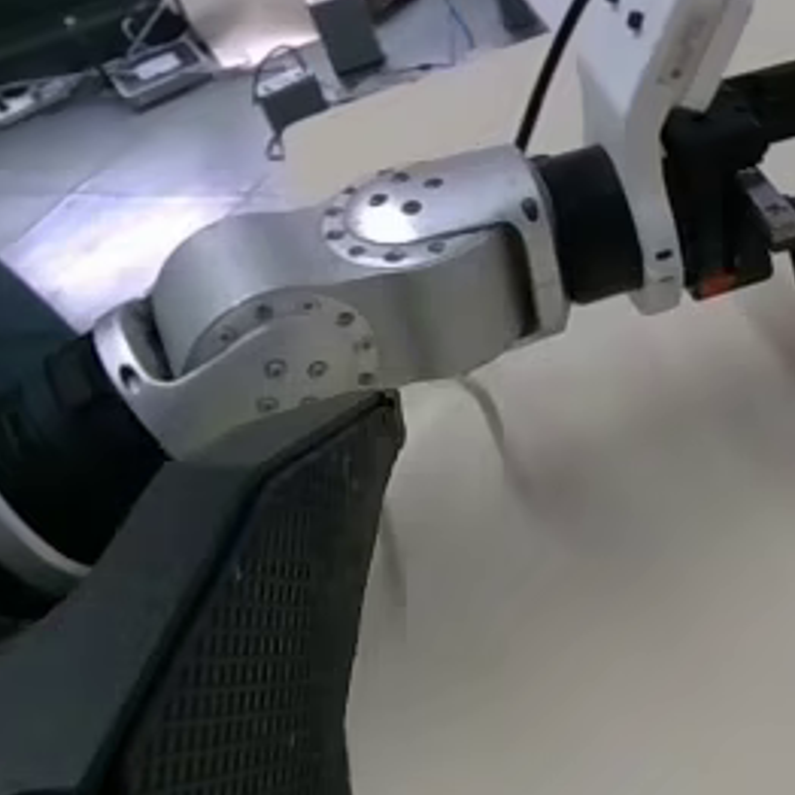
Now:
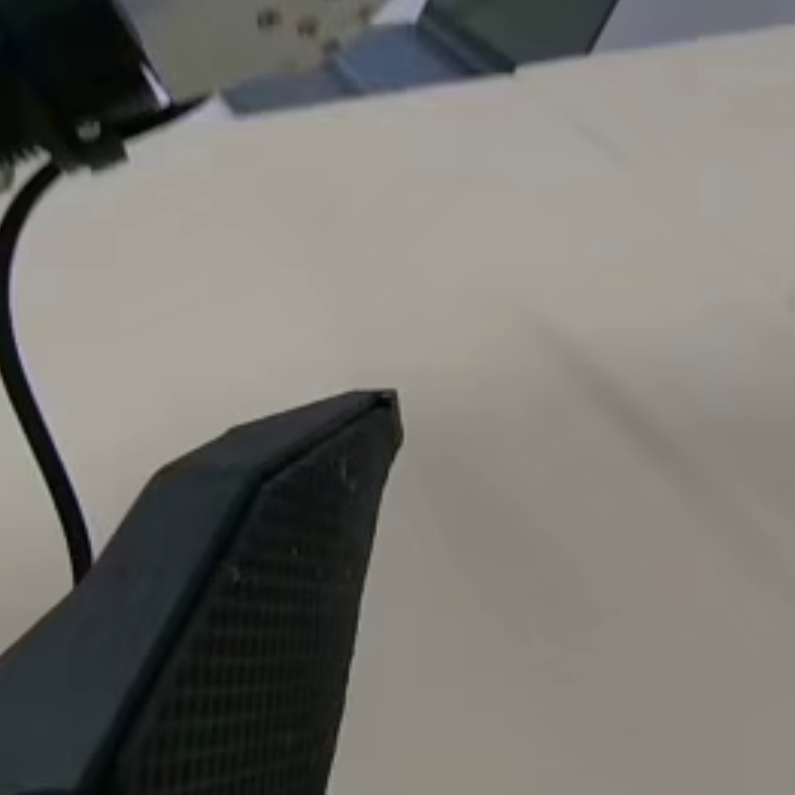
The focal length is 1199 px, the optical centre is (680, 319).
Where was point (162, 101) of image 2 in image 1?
moved
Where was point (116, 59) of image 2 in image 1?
moved
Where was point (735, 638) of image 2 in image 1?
out of view
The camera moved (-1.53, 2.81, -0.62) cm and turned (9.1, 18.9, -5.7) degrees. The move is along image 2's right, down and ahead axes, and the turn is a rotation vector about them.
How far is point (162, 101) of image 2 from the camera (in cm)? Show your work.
Same point in image 1: it moved, so can't triangulate
Depth by eye ~ 28.1 cm
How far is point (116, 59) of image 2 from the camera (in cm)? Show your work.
Same point in image 1: it moved, so can't triangulate
Depth by eye ~ 26.7 cm
